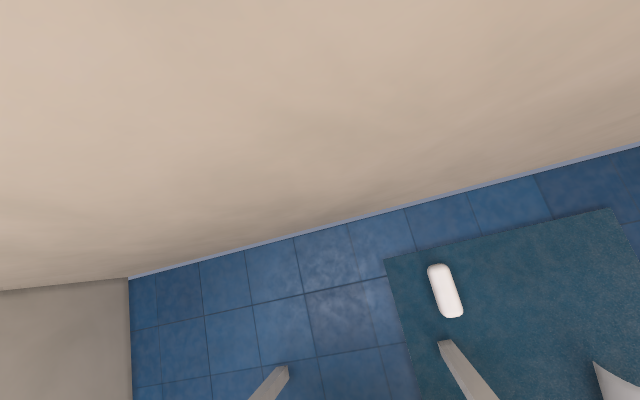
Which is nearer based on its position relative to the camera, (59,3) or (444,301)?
(59,3)

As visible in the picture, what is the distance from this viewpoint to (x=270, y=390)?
3.411 ft

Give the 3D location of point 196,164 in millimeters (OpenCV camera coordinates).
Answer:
(-195, -56, 394)

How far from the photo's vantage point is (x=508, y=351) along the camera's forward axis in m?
1.03

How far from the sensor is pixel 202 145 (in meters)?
0.35

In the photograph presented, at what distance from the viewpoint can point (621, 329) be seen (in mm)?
968

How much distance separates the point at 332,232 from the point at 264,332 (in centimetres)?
62.8

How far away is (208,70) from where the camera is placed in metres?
0.23

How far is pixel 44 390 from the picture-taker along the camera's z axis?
1073 millimetres

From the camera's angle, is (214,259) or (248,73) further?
(214,259)

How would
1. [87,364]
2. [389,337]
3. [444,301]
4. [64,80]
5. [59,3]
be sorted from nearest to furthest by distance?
[59,3]
[64,80]
[444,301]
[389,337]
[87,364]

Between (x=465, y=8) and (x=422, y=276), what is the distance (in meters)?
1.13

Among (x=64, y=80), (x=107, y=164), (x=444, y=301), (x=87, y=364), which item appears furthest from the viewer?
(x=87, y=364)

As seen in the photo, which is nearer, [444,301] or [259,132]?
[259,132]

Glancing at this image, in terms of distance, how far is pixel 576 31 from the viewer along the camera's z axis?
29.6cm

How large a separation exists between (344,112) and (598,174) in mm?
1411

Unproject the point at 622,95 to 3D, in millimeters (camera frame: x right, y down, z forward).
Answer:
(637, -220, 525)

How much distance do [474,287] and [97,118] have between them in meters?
1.33

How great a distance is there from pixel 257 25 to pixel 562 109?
0.65m

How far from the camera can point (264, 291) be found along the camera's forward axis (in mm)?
1340

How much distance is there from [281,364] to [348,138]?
1263 millimetres

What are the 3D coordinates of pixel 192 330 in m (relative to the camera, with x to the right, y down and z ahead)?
(-0.711, 0.727, 1.390)

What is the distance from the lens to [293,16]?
0.20m
